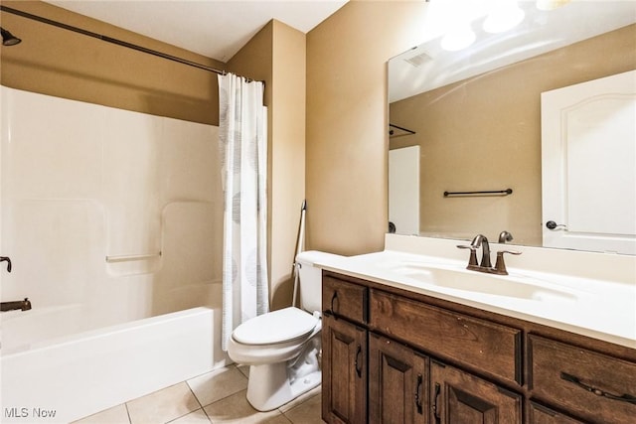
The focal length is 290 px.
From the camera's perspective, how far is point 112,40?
167 cm

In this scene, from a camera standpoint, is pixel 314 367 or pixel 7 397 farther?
pixel 314 367

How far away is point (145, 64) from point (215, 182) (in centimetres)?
110

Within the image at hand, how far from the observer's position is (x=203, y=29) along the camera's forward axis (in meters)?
2.21

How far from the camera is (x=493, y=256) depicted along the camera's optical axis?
4.12ft

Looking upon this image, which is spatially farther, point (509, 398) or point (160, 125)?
point (160, 125)

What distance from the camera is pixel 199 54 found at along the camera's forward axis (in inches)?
103

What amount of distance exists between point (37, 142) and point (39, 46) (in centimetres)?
72

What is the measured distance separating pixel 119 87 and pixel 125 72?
0.13 metres

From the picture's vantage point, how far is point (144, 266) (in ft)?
7.36

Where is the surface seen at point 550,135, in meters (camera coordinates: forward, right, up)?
(1.15, 0.93, 0.31)

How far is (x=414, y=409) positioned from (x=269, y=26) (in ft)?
7.89

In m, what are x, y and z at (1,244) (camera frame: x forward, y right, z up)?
(1.75, -1.93, -0.20)

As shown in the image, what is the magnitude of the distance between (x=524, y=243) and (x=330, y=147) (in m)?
1.26

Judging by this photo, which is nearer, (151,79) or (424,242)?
(424,242)

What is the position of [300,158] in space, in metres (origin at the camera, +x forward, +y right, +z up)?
(2.19, -0.13, 0.41)

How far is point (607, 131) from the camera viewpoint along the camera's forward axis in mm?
1023

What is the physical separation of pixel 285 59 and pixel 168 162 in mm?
1237

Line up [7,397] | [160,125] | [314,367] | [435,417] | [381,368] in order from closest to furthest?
[435,417] → [381,368] → [7,397] → [314,367] → [160,125]

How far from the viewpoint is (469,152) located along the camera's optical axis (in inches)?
54.5

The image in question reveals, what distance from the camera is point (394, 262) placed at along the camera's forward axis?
137 centimetres

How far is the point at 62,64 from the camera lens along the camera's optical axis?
2059 millimetres

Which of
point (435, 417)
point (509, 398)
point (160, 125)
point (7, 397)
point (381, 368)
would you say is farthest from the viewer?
point (160, 125)
